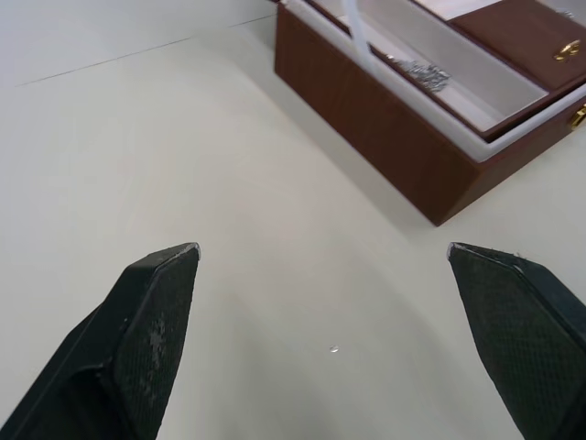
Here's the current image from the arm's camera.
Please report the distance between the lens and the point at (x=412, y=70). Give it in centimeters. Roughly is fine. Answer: Roughly 22 cm
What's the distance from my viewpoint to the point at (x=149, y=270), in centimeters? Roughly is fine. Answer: Roughly 7 cm
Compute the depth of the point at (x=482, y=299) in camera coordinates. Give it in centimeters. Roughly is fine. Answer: Roughly 9 cm
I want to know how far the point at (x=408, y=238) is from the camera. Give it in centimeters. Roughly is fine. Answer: Roughly 21 cm
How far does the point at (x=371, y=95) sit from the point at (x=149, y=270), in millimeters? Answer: Roughly 171 mm
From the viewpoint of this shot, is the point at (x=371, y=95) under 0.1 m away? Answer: No
